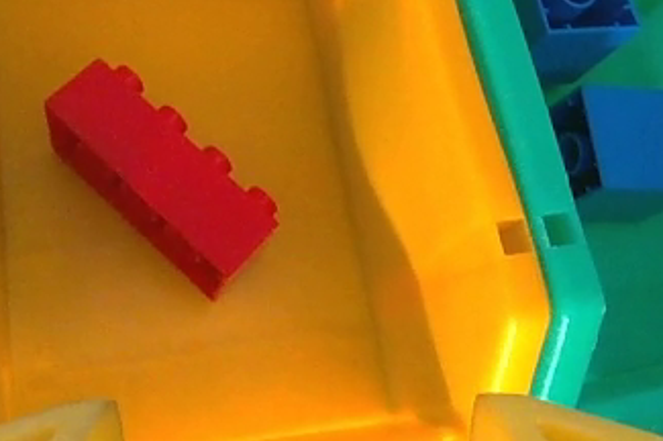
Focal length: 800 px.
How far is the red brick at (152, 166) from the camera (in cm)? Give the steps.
Actual size ≈ 6.4 cm
Edge pixels: (64, 83), (249, 256)
Size in pixels = √((249 - 64)² + (256 - 83)²) = 253 px
Distance = focal length × actual size / size in pixels = 800 × 6.4 / 253 = 20.2 cm
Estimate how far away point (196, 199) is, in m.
0.198
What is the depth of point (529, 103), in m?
0.173
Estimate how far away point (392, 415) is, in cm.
21.6
